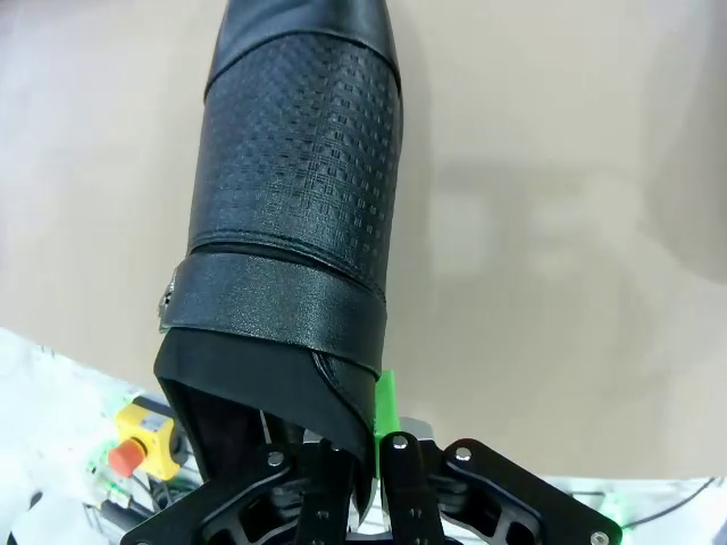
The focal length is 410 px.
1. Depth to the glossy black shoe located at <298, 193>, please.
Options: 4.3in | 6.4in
4.3in
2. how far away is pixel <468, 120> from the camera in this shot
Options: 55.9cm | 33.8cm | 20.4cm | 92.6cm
20.4cm
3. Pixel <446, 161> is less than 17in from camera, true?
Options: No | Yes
Yes
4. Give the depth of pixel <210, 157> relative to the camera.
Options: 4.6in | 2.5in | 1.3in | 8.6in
4.6in
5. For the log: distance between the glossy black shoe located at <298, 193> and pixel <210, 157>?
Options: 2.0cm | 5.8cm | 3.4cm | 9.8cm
3.4cm
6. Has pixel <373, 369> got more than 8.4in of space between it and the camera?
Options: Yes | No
No
